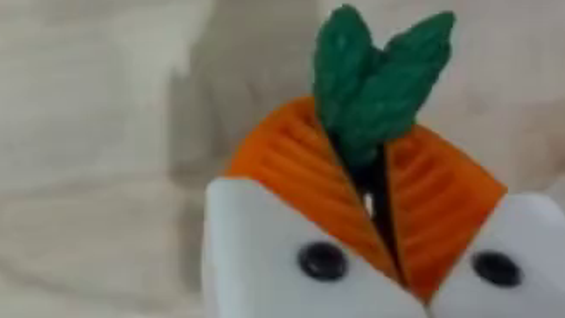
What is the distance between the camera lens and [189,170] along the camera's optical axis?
0.373m

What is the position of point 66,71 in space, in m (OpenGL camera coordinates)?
(-0.126, 0.051, -0.352)

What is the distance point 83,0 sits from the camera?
1.139 ft

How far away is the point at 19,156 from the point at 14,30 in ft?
0.243

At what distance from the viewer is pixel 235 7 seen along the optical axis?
36.3cm

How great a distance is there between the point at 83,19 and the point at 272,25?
110 mm

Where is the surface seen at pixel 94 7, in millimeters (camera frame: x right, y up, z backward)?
(-109, 87, -349)

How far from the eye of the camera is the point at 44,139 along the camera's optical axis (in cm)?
35.5

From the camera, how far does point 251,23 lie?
1.201 feet

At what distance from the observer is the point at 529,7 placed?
39.2 cm

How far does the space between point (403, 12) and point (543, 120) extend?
107 millimetres

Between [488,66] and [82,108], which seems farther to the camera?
[488,66]

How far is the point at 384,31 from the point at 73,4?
0.183 m

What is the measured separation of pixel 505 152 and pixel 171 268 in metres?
0.213

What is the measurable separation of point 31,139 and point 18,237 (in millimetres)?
60

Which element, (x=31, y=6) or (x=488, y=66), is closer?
(x=31, y=6)

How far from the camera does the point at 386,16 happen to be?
378 mm

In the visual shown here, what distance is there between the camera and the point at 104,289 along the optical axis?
1.228ft

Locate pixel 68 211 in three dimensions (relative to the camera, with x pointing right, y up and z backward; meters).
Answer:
(-0.128, -0.032, -0.364)

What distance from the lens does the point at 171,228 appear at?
0.376 metres
